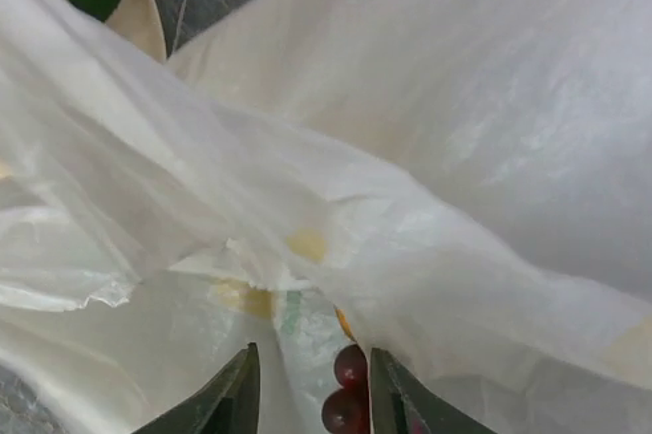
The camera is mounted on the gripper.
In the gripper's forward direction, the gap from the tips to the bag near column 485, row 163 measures 114 millimetres.
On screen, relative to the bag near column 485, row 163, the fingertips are lower.
